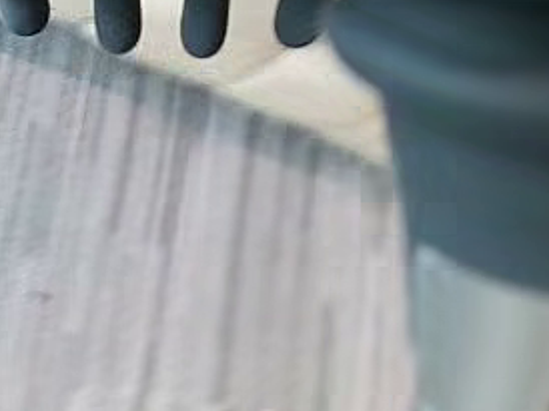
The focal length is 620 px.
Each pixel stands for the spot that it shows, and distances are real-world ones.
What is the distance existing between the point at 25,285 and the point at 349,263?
0.492 meters

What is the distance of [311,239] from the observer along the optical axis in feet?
2.984

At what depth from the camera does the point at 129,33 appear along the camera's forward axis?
0.602ft

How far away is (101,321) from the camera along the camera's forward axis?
68.4cm

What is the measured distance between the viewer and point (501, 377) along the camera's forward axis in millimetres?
83

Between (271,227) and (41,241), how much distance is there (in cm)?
32.4

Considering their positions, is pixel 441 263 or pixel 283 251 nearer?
pixel 441 263

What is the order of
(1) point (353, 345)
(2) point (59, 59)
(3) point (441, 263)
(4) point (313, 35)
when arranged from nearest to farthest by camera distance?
(3) point (441, 263) → (4) point (313, 35) → (2) point (59, 59) → (1) point (353, 345)

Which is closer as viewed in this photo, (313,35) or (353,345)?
(313,35)

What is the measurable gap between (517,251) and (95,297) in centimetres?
65.3

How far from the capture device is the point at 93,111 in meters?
0.686

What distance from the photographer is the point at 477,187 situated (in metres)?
0.071

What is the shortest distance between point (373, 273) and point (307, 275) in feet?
0.459

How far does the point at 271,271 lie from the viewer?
2.813 feet

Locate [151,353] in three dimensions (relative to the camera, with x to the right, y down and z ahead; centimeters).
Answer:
(-14.2, 16.8, 72.6)

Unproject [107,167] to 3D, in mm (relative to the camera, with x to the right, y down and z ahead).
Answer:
(-191, -43, 696)

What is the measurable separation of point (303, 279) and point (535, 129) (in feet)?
2.762

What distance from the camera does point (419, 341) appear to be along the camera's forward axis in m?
0.090

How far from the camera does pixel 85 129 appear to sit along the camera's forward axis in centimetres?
67.9

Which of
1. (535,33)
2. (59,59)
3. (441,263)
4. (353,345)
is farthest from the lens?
(353,345)

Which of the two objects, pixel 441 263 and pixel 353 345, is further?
pixel 353 345

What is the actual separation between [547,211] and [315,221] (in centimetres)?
84.9

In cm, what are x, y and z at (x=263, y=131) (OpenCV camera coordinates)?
(-1.6, -10.3, 85.7)
